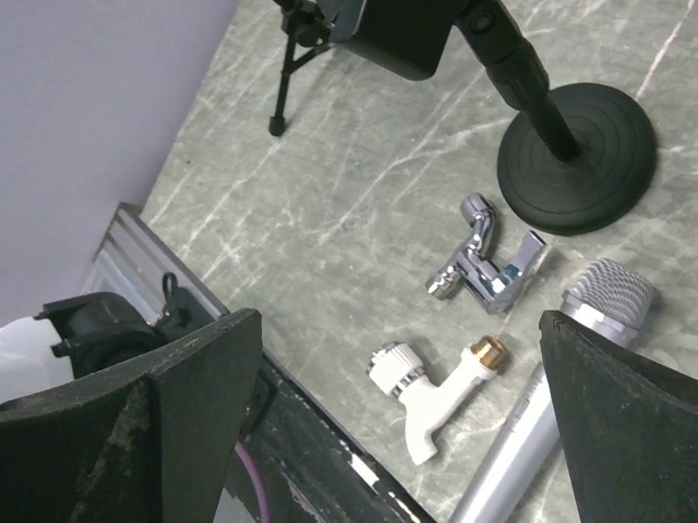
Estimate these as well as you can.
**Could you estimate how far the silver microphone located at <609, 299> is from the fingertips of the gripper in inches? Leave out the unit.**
6.7

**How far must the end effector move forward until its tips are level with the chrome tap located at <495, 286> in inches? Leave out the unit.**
4.5

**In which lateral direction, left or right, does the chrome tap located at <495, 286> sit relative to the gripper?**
right

